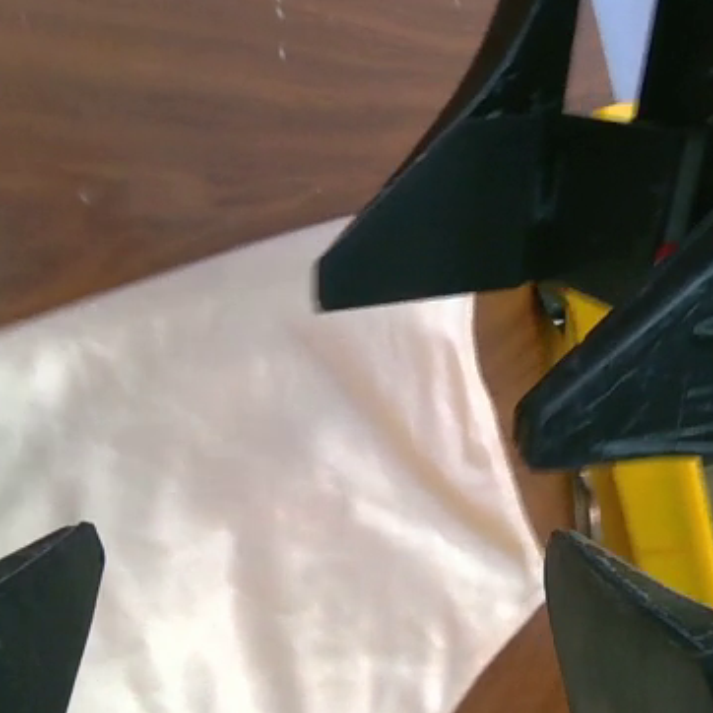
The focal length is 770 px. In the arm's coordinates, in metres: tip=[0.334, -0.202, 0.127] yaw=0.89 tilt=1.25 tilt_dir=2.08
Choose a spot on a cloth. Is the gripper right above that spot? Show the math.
Cloth: at (290, 473)
Spot straight below the gripper: (27, 564)
Gap right in the image ≈ 0.107 m
Gap up in the image ≈ 0.040 m
Image right, in the arm's axes = (cos(yaw), sin(yaw)) = (cos(0.89), sin(0.89)) = (0.629, 0.777)
Image up, in the arm's axes = (-sin(yaw), cos(yaw)) = (-0.777, 0.629)
Move = gap right × image right + gap up × image up = 0.107 × (0.629, 0.777) + 0.040 × (-0.777, 0.629) = (0.036, 0.108) m
New position = tip + move = (0.334, -0.202) + (0.036, 0.108) = (0.370, -0.094) m
Length of the move = √(0.036² + 0.108²) = 0.114 m
Lined up (within 0.02 m)? 0.114 ≥ 0.02, so no
